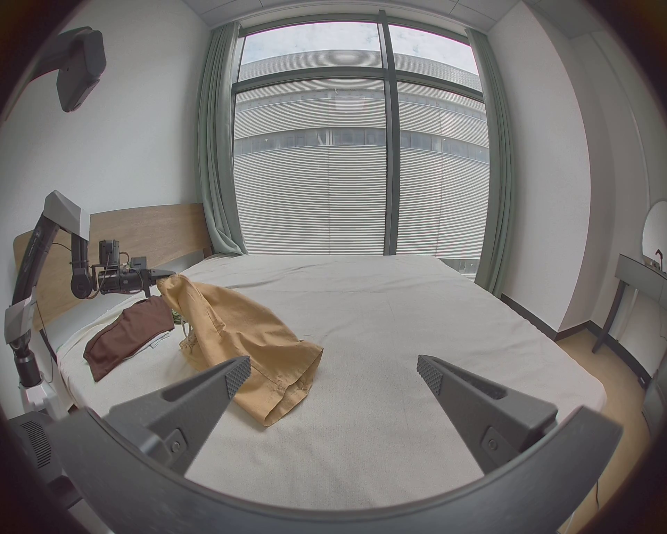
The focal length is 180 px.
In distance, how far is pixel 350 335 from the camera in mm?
517

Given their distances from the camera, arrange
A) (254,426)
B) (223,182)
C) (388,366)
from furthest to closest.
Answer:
(223,182)
(388,366)
(254,426)

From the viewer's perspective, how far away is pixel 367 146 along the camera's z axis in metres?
1.344

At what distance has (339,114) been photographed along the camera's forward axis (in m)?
1.255

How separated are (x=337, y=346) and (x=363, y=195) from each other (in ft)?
4.313

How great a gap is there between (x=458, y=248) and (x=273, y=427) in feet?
5.872

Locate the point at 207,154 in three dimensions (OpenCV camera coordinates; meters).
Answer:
(-1.051, -0.942, 1.162)

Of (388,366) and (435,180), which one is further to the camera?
(435,180)

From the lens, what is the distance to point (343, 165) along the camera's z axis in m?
1.388

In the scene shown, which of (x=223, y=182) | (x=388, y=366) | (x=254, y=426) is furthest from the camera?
(x=223, y=182)

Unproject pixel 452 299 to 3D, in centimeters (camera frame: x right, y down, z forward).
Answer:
(52.6, 14.5, 69.9)

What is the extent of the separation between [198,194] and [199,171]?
0.653 feet

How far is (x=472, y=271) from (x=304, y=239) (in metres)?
1.644

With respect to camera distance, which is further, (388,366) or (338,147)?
(338,147)

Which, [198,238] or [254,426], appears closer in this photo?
[254,426]

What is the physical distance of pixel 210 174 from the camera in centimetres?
120.6

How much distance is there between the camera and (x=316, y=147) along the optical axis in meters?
1.339

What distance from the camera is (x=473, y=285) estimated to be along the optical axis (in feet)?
2.715

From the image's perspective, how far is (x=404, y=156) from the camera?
4.152 ft

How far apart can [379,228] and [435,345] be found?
48.62 inches

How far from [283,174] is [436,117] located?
4.693 feet

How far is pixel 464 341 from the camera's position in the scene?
445 mm

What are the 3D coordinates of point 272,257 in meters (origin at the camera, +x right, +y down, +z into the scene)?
(-0.483, -0.076, 1.403)
